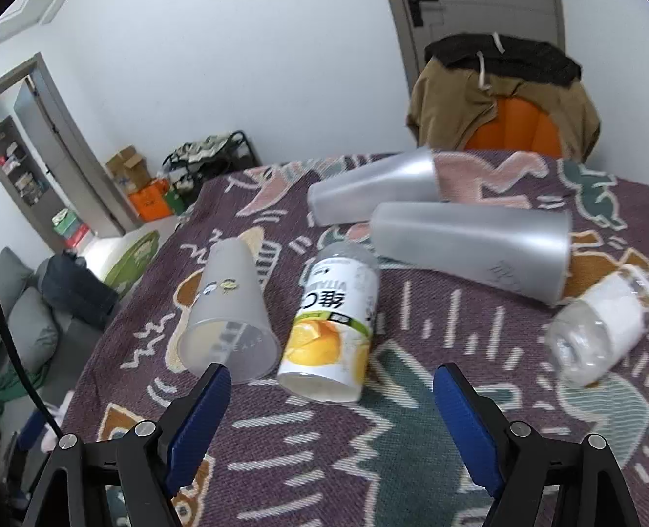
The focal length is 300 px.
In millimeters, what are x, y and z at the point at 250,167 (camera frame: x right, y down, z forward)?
(-467, -614, 1810)

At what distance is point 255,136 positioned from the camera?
5.742 feet

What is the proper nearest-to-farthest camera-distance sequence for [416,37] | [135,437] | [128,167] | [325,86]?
[135,437] → [416,37] → [325,86] → [128,167]

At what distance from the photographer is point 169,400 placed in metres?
0.257

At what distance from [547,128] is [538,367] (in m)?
0.806

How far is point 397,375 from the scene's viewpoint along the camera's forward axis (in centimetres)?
22.2

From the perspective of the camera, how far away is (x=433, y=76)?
0.713 meters

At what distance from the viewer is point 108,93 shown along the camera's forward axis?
5.096ft

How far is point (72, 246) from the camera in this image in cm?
256.3

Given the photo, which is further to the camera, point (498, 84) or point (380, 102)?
point (380, 102)

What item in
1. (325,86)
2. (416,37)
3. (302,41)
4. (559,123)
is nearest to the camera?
(559,123)

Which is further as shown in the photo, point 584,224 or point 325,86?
point 325,86

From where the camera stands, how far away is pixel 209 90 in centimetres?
153.4

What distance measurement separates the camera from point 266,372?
9.92 inches

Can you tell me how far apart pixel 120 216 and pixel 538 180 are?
118.09 inches

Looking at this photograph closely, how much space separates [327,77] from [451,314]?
1.544 meters

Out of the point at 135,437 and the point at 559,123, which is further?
the point at 559,123

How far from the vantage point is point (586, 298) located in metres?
0.155

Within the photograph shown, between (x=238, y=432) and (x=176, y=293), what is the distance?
0.224 m

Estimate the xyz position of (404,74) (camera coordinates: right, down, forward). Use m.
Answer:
(0.394, -0.971, 1.275)

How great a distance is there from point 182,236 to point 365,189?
0.955 feet

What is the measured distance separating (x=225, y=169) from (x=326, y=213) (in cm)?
163.7

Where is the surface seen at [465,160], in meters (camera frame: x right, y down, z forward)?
(0.182, -0.137, 0.346)
